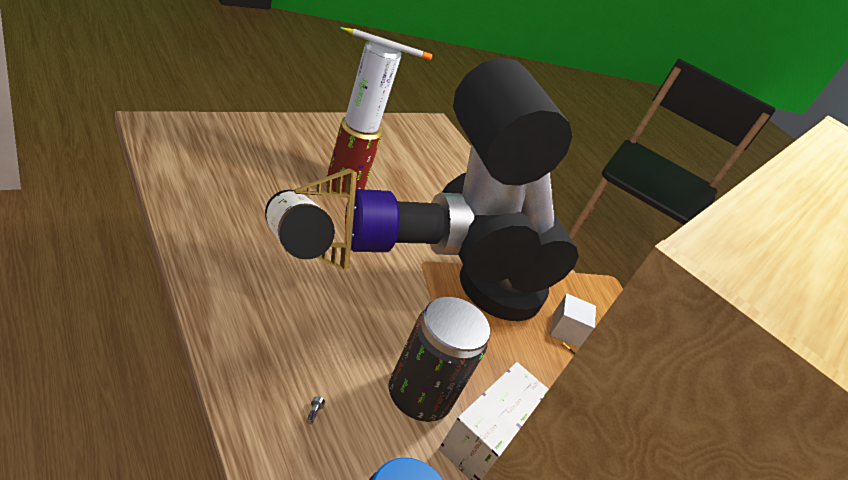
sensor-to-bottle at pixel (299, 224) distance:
65.9 centimetres
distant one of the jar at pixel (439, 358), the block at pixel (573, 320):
The block
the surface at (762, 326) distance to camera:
30.8 centimetres
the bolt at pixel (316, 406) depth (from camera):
71.4 centimetres
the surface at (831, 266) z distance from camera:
37.9 centimetres
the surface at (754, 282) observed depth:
33.7 centimetres
